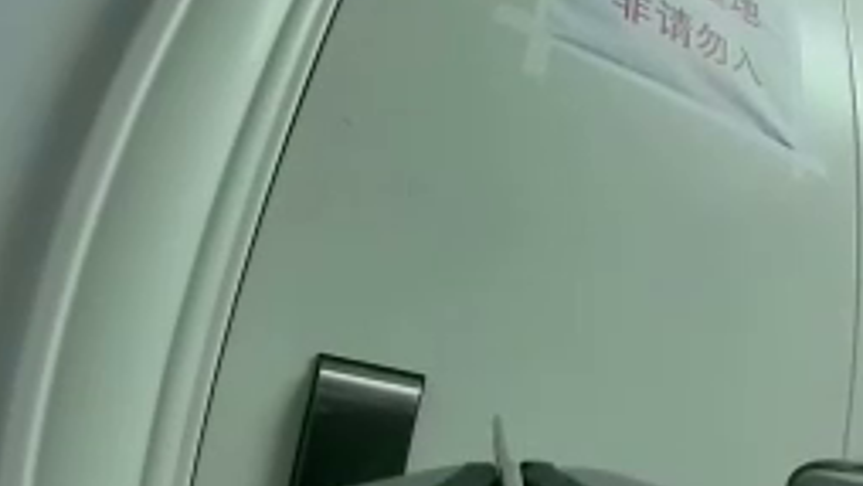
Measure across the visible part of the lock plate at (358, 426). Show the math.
Real span ≈ 6.6 cm
Opposite edges: (303, 425), (410, 447)
Span in the image = √((410 − 303)² + (447 − 425)²) = 109 px
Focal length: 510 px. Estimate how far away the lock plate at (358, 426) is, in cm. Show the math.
Distance from the camera = focal length × real span ÷ span in the image = 510 × 6.6 ÷ 109 = 30.9 cm
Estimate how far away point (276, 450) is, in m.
0.282
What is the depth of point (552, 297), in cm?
36.3
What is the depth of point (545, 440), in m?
0.340
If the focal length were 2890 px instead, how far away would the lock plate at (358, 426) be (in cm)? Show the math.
Distance from the camera = focal length × real span ÷ span in the image = 2890 × 6.6 ÷ 109 = 175.0 cm
